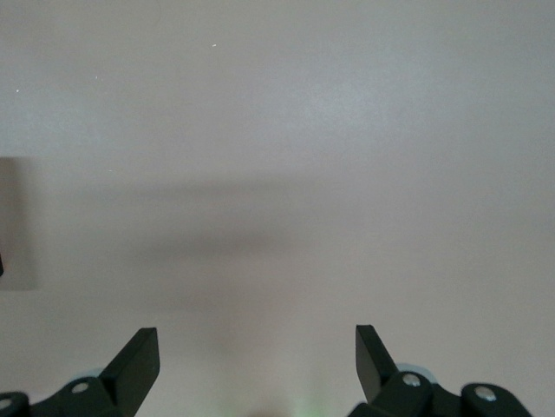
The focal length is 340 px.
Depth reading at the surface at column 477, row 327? The estimated depth of the surface at column 477, row 327 from the camera is 62.4 cm.
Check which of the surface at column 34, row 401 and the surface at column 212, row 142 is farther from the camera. Of the surface at column 34, row 401 and the surface at column 212, row 142, the more remote from the camera is the surface at column 34, row 401.
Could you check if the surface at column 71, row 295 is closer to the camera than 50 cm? no
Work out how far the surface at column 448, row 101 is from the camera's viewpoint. The photo places the surface at column 448, row 101 at a depth of 54.2 cm.
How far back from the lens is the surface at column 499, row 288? The surface at column 499, row 288 lies at roughly 60.6 cm from the camera.
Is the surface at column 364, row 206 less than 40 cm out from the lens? no
